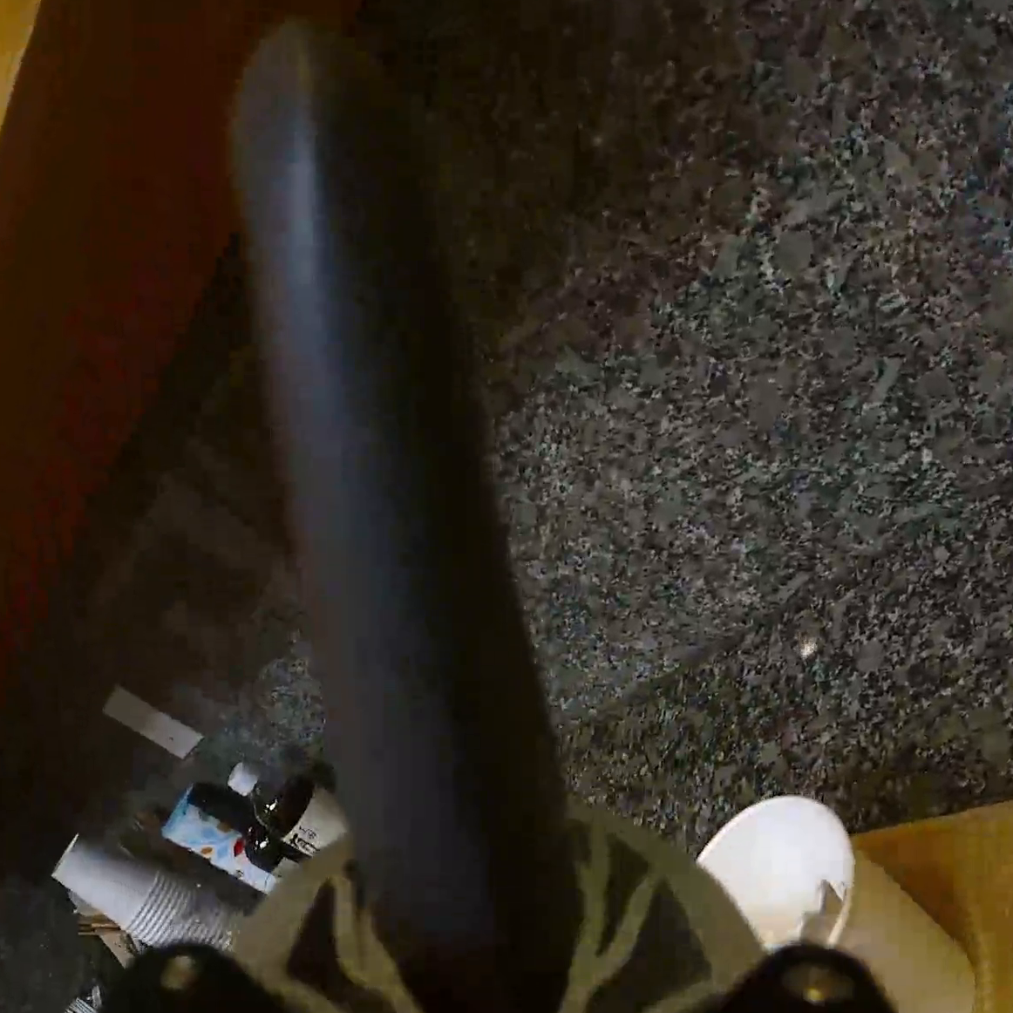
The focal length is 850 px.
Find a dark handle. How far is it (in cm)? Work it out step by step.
Location: (442, 740)
Edges: (314, 652), (519, 607)
Size in pixels = √((519 − 314)² + (652 − 607)²) = 210 px
Actual size ≈ 2.1 cm
Distance = focal length × actual size / size in pixels = 850 × 2.1 / 210 = 8.5 cm
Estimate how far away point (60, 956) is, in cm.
114.0
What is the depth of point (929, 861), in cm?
38.1
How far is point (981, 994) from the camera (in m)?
0.324
